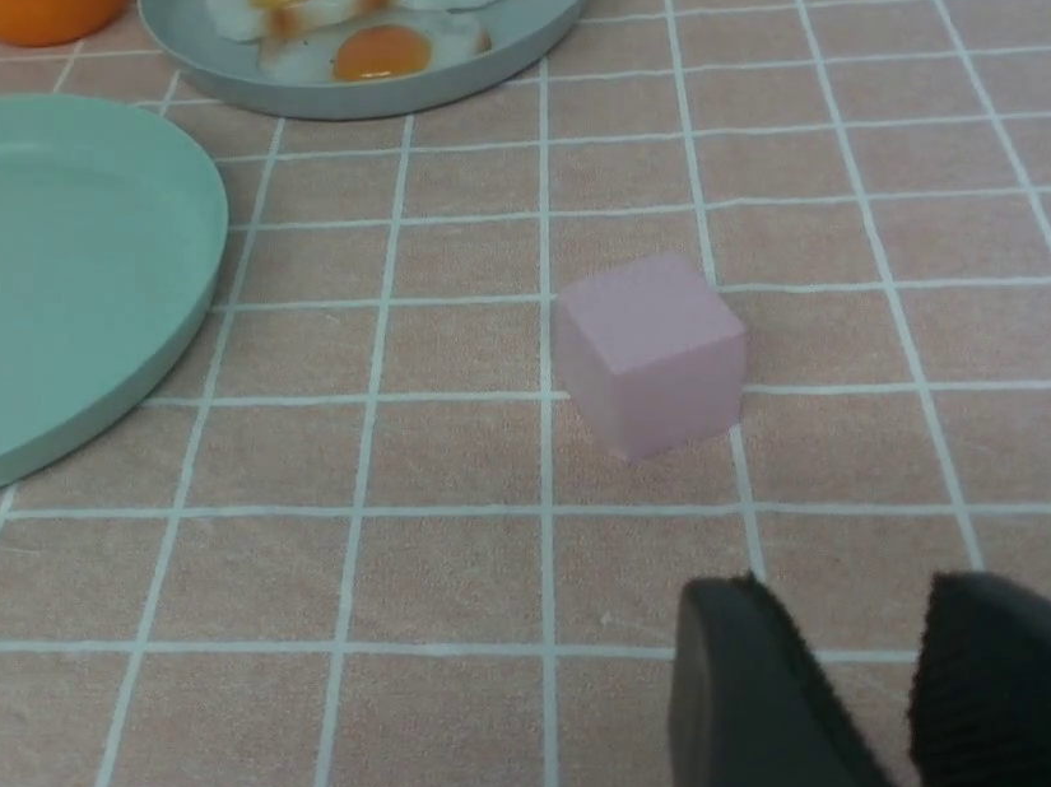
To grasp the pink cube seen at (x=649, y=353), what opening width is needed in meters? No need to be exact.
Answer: 0.05
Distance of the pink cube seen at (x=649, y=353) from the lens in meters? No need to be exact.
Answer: 0.27
